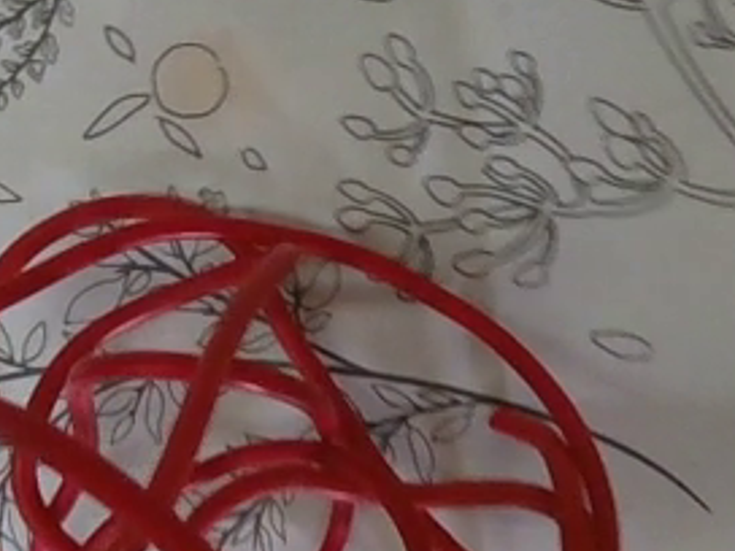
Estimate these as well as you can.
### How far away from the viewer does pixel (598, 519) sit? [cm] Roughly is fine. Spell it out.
Twelve centimetres

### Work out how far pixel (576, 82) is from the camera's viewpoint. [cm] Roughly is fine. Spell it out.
Twelve centimetres

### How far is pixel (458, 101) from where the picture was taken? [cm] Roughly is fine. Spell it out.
Twelve centimetres

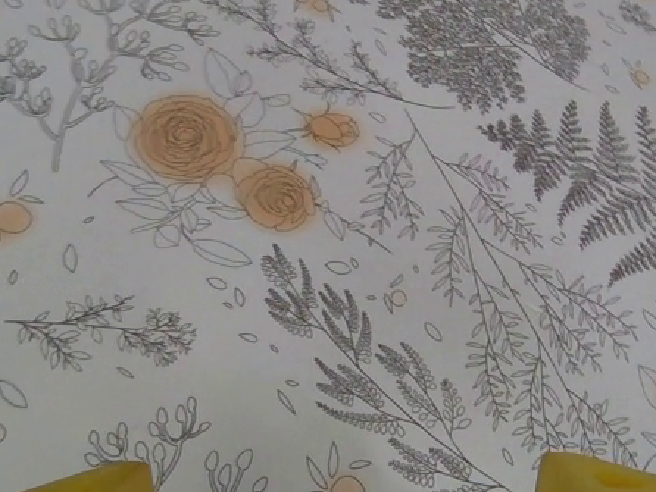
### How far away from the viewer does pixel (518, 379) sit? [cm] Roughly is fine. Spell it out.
Twenty centimetres

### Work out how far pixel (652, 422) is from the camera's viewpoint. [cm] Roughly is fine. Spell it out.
Twenty centimetres

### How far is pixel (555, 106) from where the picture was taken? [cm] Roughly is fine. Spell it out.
Twenty-six centimetres

